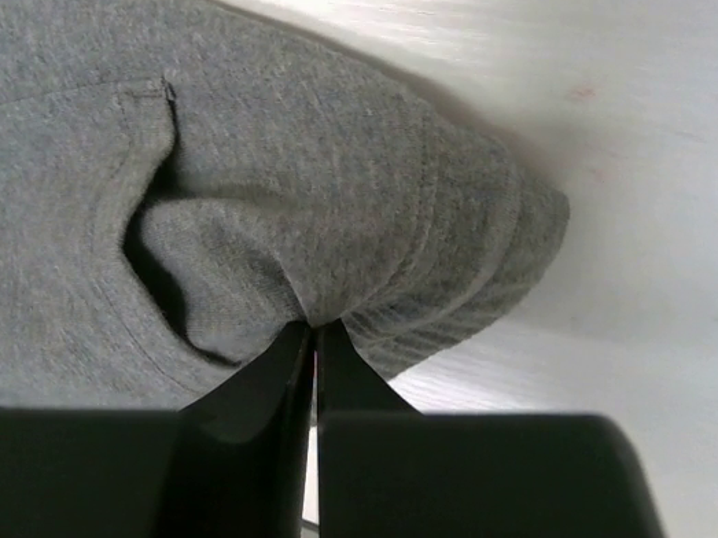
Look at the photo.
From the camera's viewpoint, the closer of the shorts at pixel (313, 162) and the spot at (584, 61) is the spot at (584, 61).
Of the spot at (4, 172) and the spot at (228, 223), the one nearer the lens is the spot at (228, 223).
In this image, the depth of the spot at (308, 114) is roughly 135 millimeters.
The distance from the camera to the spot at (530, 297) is 164 millimeters.
